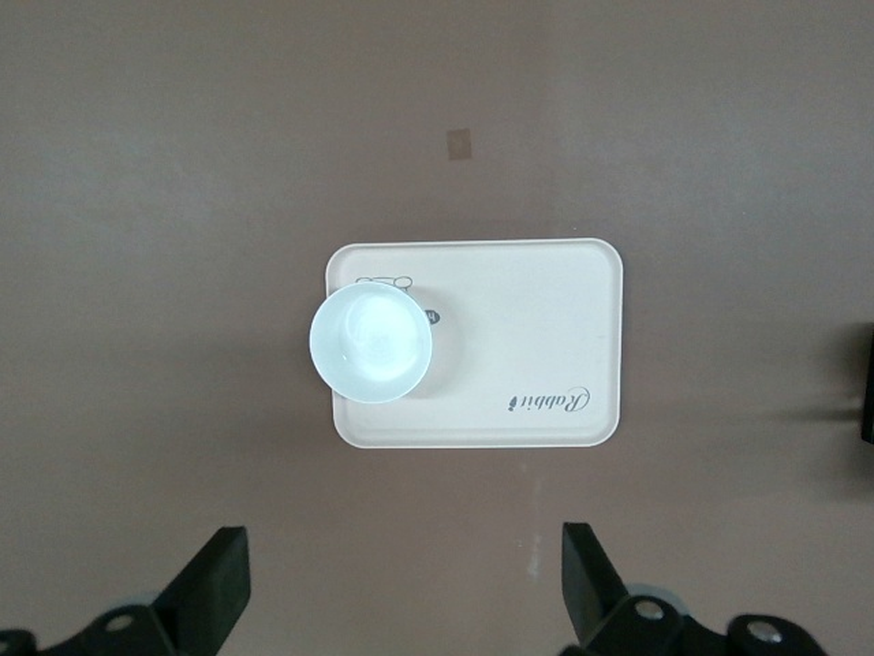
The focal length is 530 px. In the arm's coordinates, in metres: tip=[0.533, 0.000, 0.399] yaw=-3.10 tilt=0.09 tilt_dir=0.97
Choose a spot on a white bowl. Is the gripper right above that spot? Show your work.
White bowl: at (372, 331)
Going straight down, the gripper lands at: (452, 330)
Error right in the image: about -0.083 m
Error up in the image: about 0.003 m
Image right, in the arm's axes = (cos(yaw), sin(yaw)) = (cos(-3.10), sin(-3.10)) = (-0.999, -0.042)
Image up, in the arm's axes = (-sin(yaw), cos(yaw)) = (0.042, -0.999)
Move = error right * image right + error up * image up = -0.083 * (-0.999, -0.042) + 0.003 * (0.042, -0.999) = (0.083, 0.000) m
New position = tip + move = (0.533, 0.000) + (0.083, 0.000) = (0.616, 0.000) m
Length of the move = sqrt(0.083^2 + 0.000^2) = 0.083 m
Lined up (within 0.02 m)? 0.083 >= 0.02, so no
